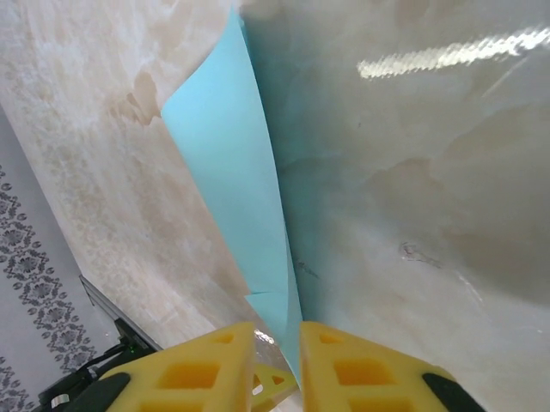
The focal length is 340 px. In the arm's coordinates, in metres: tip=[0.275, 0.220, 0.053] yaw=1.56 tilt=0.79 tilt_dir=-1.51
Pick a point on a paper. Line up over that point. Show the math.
Paper: pixel (215, 119)
Going straight down, the gripper lands at: (364, 265)
Error right in the image ≈ -0.075 m
Error up in the image ≈ 0.040 m
Image right, in the arm's axes = (cos(yaw), sin(yaw)) = (cos(1.56), sin(1.56)) = (0.011, 1.000)
Image up, in the arm's axes = (-sin(yaw), cos(yaw)) = (-1.000, 0.011)
Move = error right × image right + error up × image up = -0.075 × (0.011, 1.000) + 0.040 × (-1.000, 0.011) = (-0.041, -0.075) m
Goal = tip + move = (0.275, 0.220) + (-0.041, -0.075) = (0.234, 0.145) m
Distance to move = √((-0.041)² + (-0.075)²) = 0.085 m
Already lined up (within 0.02 m)? 0.085 ≥ 0.02, so no
